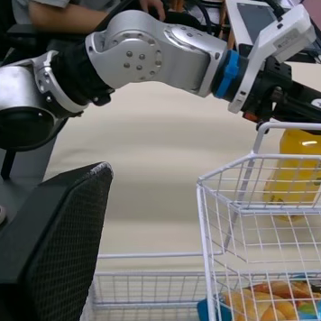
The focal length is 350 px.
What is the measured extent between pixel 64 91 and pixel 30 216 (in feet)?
1.03

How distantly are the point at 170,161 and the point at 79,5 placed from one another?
2.086 ft

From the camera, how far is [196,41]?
33.7 cm

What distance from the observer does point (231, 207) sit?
0.27 m

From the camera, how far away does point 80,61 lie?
350 millimetres

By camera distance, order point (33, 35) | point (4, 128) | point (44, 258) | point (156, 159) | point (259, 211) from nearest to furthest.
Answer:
point (44, 258) < point (259, 211) < point (4, 128) < point (156, 159) < point (33, 35)

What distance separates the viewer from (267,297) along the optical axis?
29.6cm

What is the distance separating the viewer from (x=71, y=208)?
7.5 cm

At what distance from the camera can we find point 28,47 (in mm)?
1004

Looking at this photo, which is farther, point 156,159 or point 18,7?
point 18,7

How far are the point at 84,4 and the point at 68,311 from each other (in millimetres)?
1015

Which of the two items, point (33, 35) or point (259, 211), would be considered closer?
point (259, 211)

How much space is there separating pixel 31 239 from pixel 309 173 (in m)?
0.34

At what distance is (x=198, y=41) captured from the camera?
1.109ft

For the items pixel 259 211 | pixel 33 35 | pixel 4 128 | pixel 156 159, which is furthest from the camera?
pixel 33 35

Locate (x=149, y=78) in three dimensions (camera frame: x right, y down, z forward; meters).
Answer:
(-0.011, -0.082, 0.353)

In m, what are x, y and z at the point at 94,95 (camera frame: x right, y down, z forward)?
(-0.067, -0.066, 0.370)

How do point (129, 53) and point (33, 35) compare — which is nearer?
point (129, 53)

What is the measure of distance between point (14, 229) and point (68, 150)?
0.46 m

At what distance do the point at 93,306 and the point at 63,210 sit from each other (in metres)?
0.33

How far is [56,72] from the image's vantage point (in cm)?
36.1

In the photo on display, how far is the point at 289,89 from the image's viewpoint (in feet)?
1.11

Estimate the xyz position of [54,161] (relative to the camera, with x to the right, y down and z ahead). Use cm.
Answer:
(-13.9, 0.2, 48.8)
